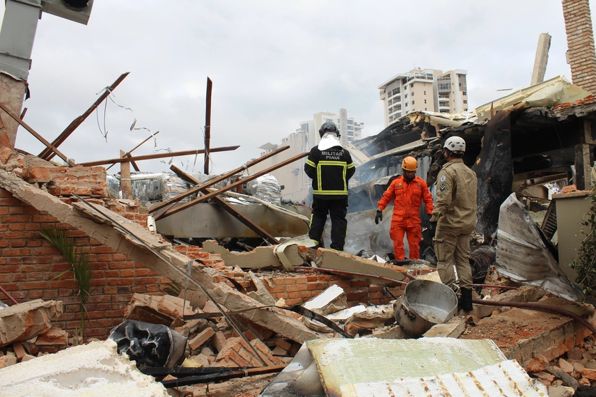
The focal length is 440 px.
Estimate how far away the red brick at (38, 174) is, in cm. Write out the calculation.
Endpoints: (23, 175), (50, 174)
Actual span ≈ 24.9 cm
Span in pixels = sqrt((50 - 23)^2 + (175 - 174)^2) = 27 px
Depth = focal length * actual span / span in pixels = 440 * 24.9 / 27 = 405.8 cm
